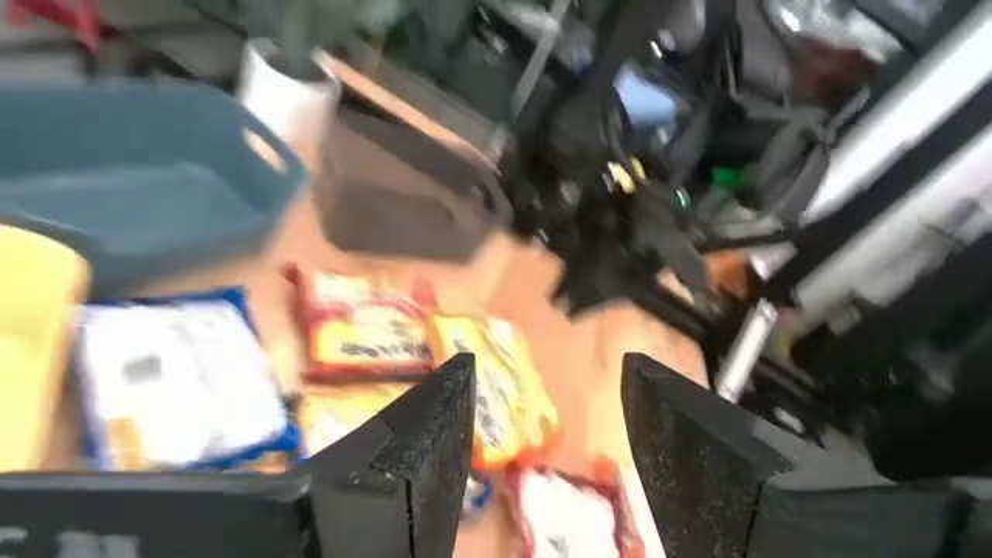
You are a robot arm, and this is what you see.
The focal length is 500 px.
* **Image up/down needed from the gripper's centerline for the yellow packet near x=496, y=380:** down
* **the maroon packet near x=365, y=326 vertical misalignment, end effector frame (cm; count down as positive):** 11.2
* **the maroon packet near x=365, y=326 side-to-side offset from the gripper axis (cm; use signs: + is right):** -11.9
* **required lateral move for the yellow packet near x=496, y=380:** left
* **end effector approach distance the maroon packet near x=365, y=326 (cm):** 26.6
